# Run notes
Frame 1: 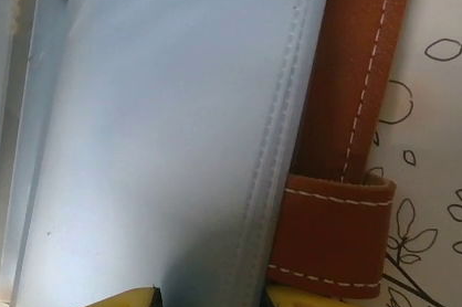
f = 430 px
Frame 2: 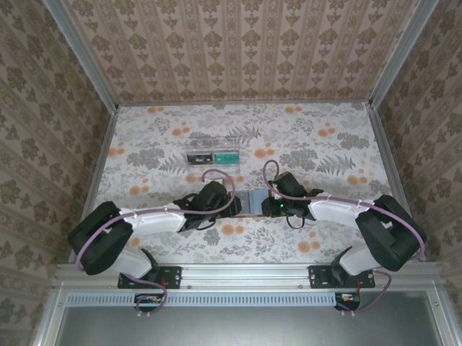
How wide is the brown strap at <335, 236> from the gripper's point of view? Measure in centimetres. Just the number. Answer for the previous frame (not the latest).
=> 2.0
